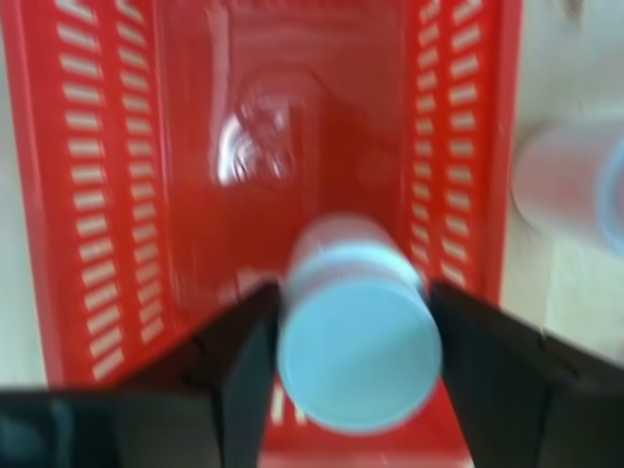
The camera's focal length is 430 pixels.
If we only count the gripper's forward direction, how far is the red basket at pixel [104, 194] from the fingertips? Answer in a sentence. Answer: The forward offset of the red basket at pixel [104, 194] from the gripper's fingertips along the approach axis is 2.3 cm.
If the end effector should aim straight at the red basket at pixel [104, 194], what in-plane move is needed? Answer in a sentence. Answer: The alignment correction needed for the red basket at pixel [104, 194] in the gripper frame is 7.4 cm left and 2.2 cm up.
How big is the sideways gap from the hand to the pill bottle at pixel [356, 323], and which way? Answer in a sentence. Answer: In the left-right direction, the pill bottle at pixel [356, 323] is displaced from the claw by 0.4 cm left.
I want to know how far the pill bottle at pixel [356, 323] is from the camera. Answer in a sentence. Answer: The camera depth at the pill bottle at pixel [356, 323] is 8.6 cm.
